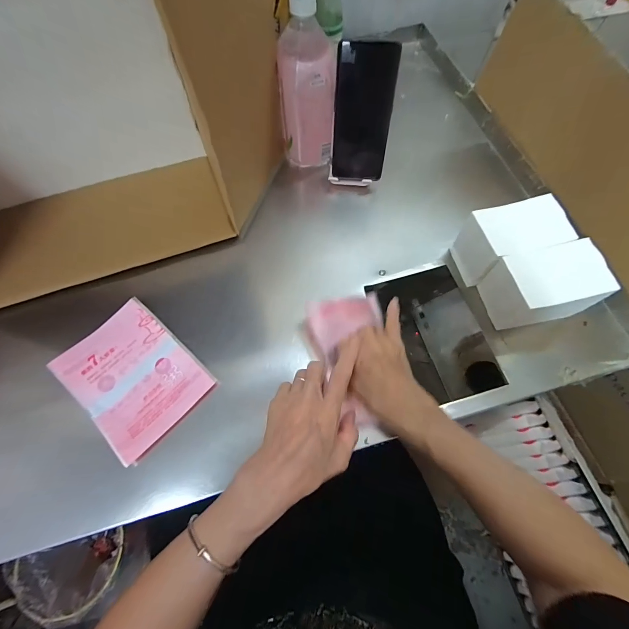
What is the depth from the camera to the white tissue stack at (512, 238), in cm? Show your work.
Edges: (452, 259), (563, 209)
Real size across the view ≈ 15.6 cm
Size in the image = sqrt((563 - 452)^2 + (259 - 209)^2) = 122 px
Focal length ≈ 300 px
Distance from the camera = focal length * real size / size in the image = 300 * 15.6 / 122 = 38.4 cm
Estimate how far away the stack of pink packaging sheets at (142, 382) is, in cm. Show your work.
Edges: (97, 328), (173, 426)
Real size across the view ≈ 14.9 cm
Size in the image = sqrt((173 - 97)^2 + (426 - 328)^2) = 124 px
Distance from the camera = focal length * real size / size in the image = 300 * 14.9 / 124 = 36.0 cm
